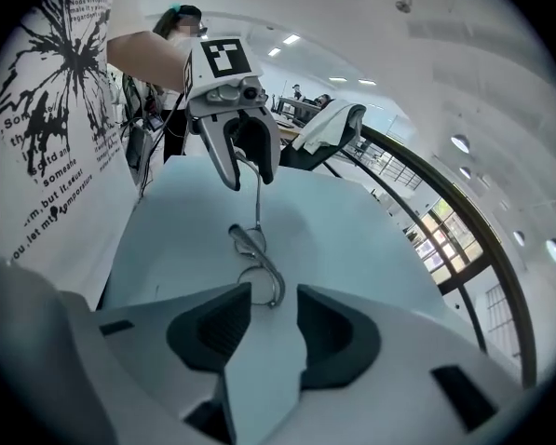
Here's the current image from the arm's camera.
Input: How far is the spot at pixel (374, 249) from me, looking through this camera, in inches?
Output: 13.5
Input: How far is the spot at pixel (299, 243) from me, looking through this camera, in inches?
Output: 11.3
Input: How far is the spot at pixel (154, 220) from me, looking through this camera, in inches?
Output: 8.5
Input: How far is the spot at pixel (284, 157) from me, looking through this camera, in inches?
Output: 38.6
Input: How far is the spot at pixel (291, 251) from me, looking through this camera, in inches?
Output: 10.5
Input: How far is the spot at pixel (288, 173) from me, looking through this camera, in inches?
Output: 18.6
